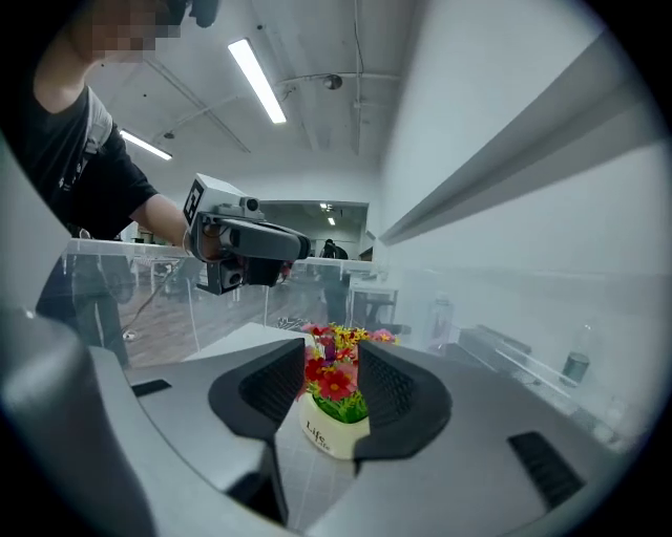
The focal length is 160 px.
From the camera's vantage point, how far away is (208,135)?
2303 millimetres

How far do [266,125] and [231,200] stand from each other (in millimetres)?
3412

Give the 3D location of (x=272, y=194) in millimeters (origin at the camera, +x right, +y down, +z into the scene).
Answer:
(-1213, -1414, 2999)

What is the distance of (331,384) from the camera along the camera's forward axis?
144mm

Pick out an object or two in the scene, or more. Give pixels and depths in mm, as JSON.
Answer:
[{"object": "flowers", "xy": [333, 380], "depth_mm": 148}]

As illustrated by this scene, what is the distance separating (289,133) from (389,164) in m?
2.056

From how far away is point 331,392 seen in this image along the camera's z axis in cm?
13.7

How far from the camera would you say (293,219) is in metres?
4.638

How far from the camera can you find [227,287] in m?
0.204

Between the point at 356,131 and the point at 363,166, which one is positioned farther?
the point at 363,166

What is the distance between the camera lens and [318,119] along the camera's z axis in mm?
2070

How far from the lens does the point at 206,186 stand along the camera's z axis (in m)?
0.149

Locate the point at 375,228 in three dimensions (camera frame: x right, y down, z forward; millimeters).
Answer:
(798, -644, 2801)

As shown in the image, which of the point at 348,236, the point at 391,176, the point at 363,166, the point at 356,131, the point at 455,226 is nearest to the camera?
the point at 455,226

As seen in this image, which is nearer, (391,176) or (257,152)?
(391,176)

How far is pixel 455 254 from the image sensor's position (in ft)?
2.597

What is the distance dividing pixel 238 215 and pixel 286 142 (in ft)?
12.079

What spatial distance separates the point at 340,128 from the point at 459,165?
2638 mm
